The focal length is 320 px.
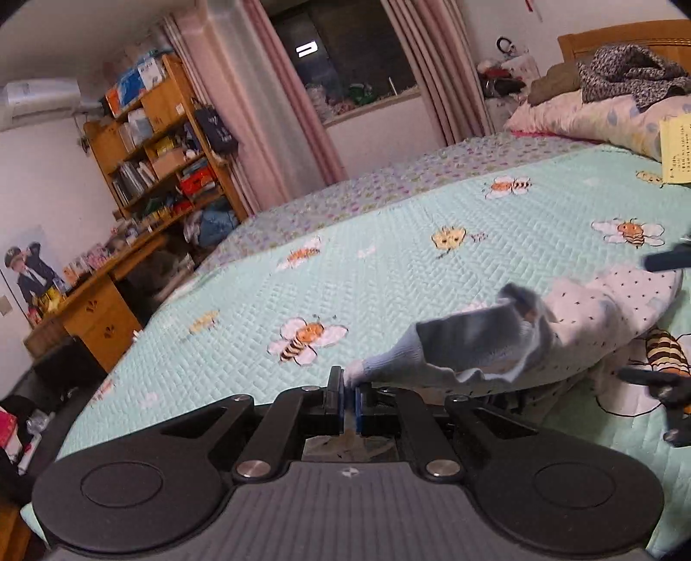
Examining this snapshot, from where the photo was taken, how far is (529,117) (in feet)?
3.91

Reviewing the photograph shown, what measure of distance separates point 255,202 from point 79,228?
140.4cm

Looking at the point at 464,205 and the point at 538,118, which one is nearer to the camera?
the point at 464,205

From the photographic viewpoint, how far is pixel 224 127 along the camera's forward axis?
2.06 m

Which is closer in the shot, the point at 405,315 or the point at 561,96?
the point at 405,315

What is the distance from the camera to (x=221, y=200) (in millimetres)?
2196

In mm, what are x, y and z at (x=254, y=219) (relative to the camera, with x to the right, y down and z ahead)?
(-515, -427, 1653)

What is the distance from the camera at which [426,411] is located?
86 millimetres

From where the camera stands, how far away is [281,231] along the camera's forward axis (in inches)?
47.14

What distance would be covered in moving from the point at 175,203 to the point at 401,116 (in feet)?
6.15

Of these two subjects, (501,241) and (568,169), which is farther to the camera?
(568,169)

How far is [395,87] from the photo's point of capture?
2318mm

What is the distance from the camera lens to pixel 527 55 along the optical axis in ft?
5.28

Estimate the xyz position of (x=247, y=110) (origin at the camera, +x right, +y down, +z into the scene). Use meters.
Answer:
(-0.776, -1.428, 2.054)

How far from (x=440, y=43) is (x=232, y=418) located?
2.74m

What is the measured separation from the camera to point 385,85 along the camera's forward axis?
7.615 feet

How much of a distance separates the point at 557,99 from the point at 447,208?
931mm

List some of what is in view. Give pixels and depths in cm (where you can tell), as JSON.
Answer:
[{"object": "grey-blue ribbed waistband", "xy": [467, 345]}, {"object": "wooden desk", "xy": [99, 311], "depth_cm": 121.5}, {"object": "small white garment", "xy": [596, 311]}, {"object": "mint bee-print bedspread", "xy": [389, 259], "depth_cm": 62.8}, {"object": "yellow paper", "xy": [678, 151]}]
